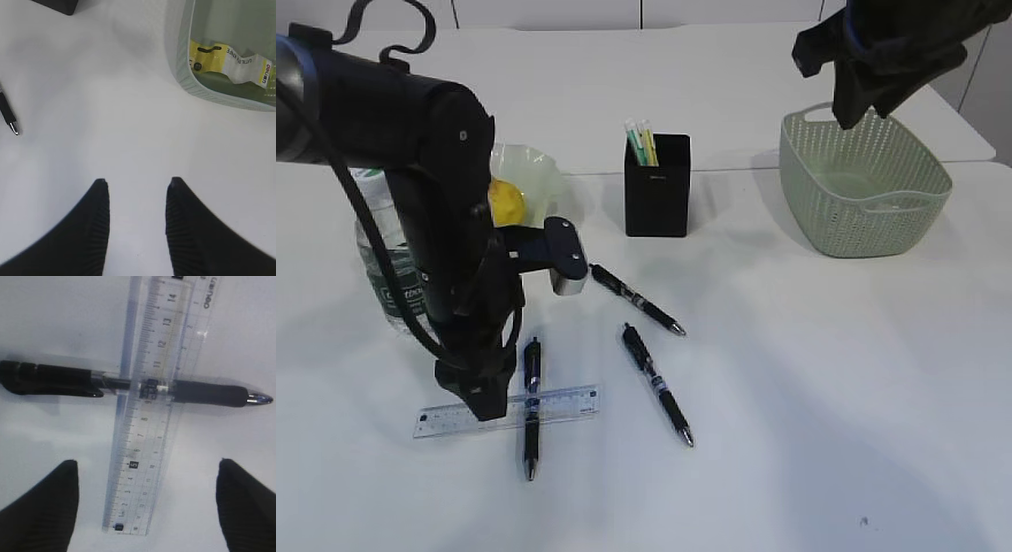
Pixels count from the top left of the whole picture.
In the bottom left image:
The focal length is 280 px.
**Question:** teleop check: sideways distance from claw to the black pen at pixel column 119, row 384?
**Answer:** left by 0.014 m

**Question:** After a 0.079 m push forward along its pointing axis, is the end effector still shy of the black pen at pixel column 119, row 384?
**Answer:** no

